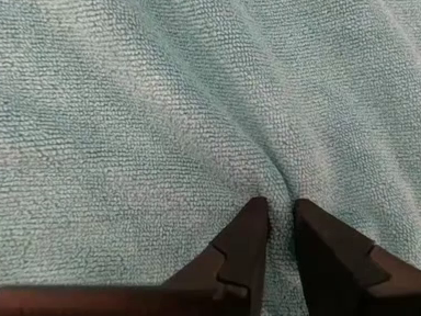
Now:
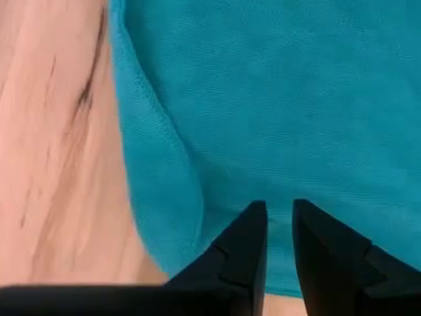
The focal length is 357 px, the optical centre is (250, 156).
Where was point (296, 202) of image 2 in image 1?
on the gripper
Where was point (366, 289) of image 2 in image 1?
on the gripper
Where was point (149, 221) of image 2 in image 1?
out of view
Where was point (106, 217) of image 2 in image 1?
out of view
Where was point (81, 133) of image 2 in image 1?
out of view
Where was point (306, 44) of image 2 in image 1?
out of view
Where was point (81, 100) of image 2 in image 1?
out of view
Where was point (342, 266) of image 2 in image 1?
on the gripper
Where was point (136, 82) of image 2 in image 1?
out of view
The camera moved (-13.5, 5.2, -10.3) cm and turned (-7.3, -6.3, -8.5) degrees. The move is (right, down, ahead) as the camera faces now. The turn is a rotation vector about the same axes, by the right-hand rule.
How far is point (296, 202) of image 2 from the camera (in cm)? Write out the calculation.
Same point in image 1: it moves with the camera, so can't triangulate
Depth ≈ 11.4 cm
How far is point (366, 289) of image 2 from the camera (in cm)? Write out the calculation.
Same point in image 1: it moves with the camera, so can't triangulate
Depth ≈ 5.8 cm
